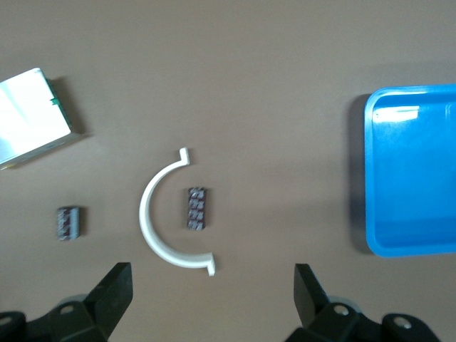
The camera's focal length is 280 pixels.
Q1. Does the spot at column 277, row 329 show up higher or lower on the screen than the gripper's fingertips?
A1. Lower.

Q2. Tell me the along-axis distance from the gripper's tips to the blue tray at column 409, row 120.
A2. About 296 millimetres.

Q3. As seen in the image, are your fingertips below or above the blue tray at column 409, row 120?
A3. Below.

